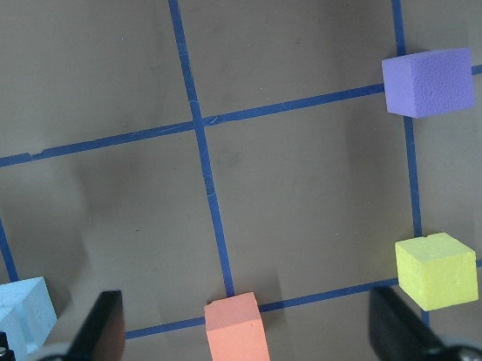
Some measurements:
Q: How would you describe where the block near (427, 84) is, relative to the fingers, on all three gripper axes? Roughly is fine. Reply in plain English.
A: 195 mm to the right, 97 mm up and 245 mm forward in the gripper frame.
